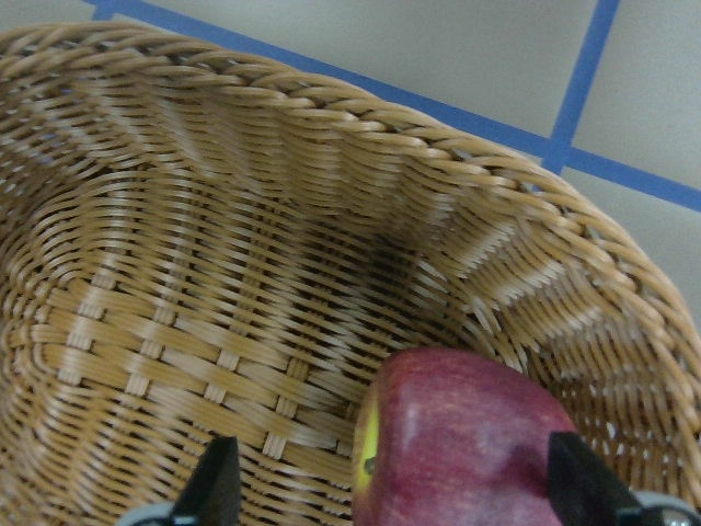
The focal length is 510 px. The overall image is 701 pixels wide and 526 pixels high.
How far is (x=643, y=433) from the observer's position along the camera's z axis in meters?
0.183

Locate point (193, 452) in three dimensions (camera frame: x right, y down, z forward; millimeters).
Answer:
(-71, 84, 227)

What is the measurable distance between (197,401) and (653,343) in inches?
7.21

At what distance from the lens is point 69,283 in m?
0.237

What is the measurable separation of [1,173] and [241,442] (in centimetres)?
15.6

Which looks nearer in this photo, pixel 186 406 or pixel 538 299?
pixel 538 299

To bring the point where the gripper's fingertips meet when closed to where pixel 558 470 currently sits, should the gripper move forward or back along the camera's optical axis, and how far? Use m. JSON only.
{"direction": "back", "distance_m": 0.021}

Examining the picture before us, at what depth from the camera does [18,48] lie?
186 millimetres

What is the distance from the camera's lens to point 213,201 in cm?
23.5

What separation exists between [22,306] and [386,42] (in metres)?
0.210

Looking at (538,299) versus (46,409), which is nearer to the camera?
(538,299)

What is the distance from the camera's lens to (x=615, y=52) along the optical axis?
0.794ft

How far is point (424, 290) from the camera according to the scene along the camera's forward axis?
0.744 ft

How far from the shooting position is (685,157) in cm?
23.6

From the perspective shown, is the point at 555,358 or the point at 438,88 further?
the point at 438,88

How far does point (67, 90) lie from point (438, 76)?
162 millimetres

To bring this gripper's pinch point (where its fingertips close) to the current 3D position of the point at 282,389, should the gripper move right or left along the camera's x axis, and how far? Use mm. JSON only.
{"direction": "left", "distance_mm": 43}

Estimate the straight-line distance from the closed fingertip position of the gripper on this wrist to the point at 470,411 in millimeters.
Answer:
28

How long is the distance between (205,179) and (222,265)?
0.041 m

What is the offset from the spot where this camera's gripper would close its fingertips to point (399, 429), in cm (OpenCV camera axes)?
(0.3, -0.5, 0.0)

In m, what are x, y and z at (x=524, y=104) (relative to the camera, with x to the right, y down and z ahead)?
(0.081, -0.075, 0.242)

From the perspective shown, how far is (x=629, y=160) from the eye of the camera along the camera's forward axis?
0.779 ft

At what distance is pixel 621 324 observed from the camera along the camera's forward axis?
180 millimetres

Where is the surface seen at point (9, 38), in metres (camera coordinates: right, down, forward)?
(-0.127, -0.083, 0.186)

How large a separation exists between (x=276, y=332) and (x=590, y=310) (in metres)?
0.129
